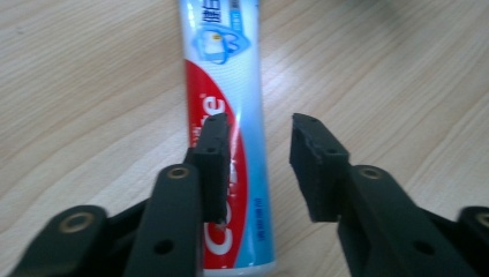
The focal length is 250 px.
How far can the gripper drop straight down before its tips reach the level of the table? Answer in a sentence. The drop is 1.5 inches.
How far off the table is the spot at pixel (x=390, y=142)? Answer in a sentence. It's 0.0 inches up.
